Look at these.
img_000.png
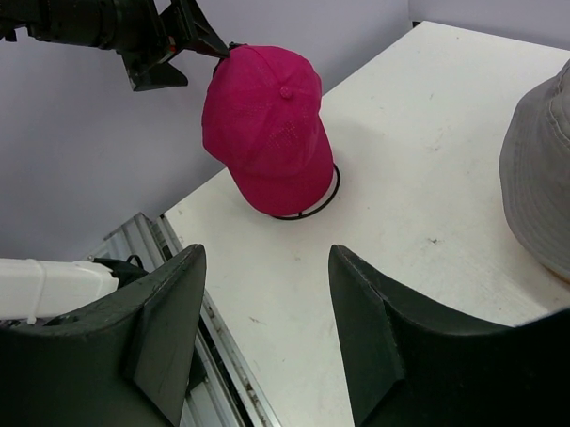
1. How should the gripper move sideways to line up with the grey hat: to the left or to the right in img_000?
Right
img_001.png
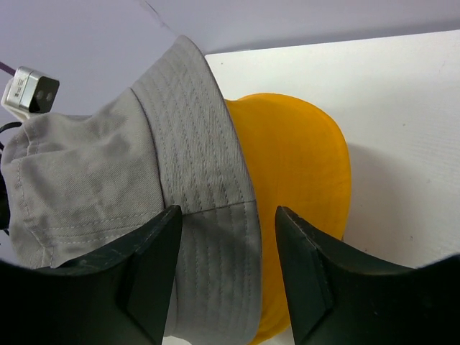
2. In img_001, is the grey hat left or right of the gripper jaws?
Left
